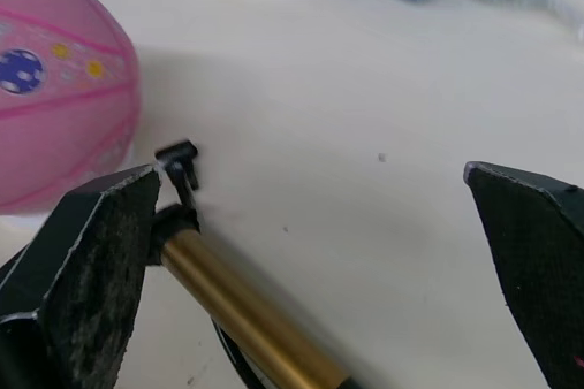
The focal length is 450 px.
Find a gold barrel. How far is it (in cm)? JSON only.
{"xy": [304, 372], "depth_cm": 22.0}
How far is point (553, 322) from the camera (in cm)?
7.3
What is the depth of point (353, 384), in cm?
21.6
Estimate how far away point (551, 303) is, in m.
0.073
